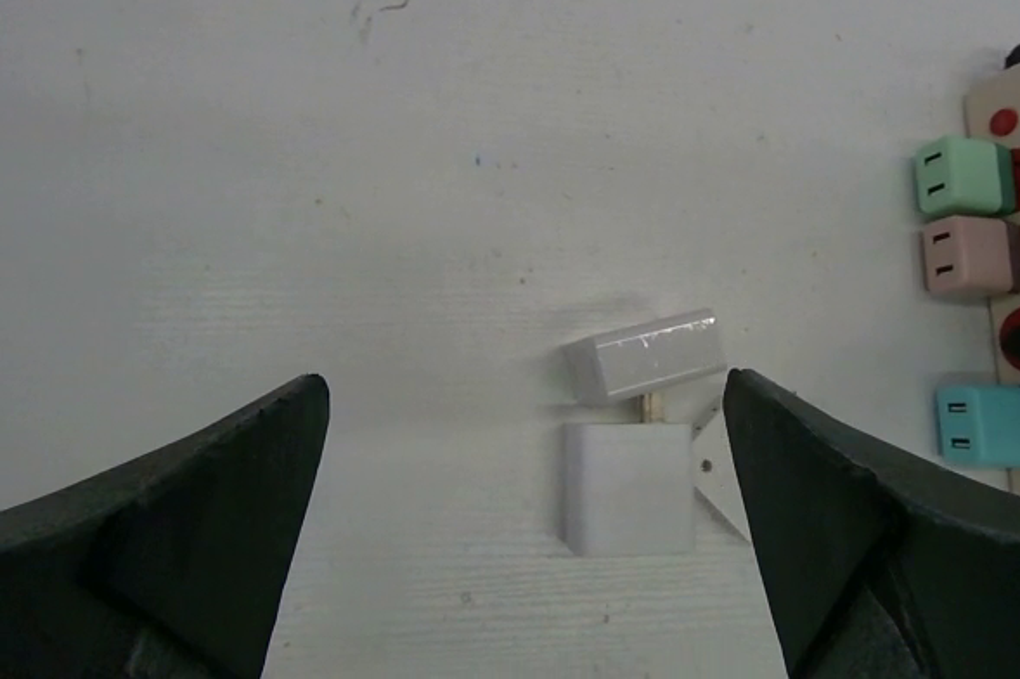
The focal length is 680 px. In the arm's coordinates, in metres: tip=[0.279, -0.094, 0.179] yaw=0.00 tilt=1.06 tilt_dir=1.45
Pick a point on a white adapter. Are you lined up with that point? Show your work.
White adapter: pixel (629, 362)
Going straight down, the gripper lands at: (463, 397)
Gap right in the image ~ 0.062 m
Gap up in the image ~ 0.013 m
Image right, in the arm's axes = (cos(yaw), sin(yaw)) = (cos(0.00), sin(0.00)) = (1.000, 0.000)
Image up, in the arm's axes = (-sin(yaw), cos(yaw)) = (0.000, 1.000)
Move = gap right * image right + gap up * image up = 0.062 * (1.000, 0.000) + 0.013 * (0.000, 1.000) = (0.062, 0.013) m
Target = tip + move = (0.279, -0.094) + (0.062, 0.013) = (0.341, -0.081) m
Length of the move = sqrt(0.062**2 + 0.013**2) = 0.063 m
Lined up (within 0.02 m)? 0.063 >= 0.02, so no
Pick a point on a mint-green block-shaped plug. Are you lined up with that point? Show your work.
Mint-green block-shaped plug: pixel (963, 175)
Going straight down, the gripper lands at: (463, 397)
Gap right in the image ~ 0.266 m
Gap up in the image ~ 0.120 m
Image right, in the arm's axes = (cos(yaw), sin(yaw)) = (cos(0.00), sin(0.00)) = (1.000, 0.000)
Image up, in the arm's axes = (-sin(yaw), cos(yaw)) = (0.000, 1.000)
Move = gap right * image right + gap up * image up = 0.266 * (1.000, 0.000) + 0.120 * (0.000, 1.000) = (0.266, 0.120) m
Target = tip + move = (0.279, -0.094) + (0.266, 0.120) = (0.545, 0.026) m
Length of the move = sqrt(0.266**2 + 0.120**2) = 0.292 m
Lined up (within 0.02 m)? 0.292 >= 0.02, so no
